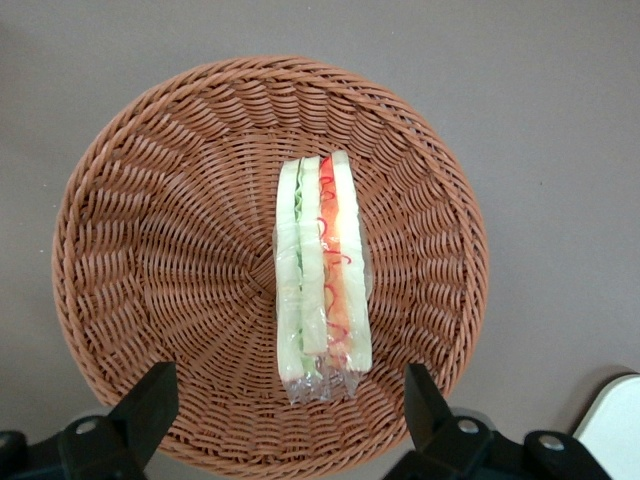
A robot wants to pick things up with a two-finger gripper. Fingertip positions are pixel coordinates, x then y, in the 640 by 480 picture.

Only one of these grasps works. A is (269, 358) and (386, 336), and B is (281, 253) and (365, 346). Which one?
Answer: A

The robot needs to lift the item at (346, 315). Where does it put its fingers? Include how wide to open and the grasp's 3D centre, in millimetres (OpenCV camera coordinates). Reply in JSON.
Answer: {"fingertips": [[260, 307], [387, 293]], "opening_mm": 70, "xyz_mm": [1, 30, 211]}

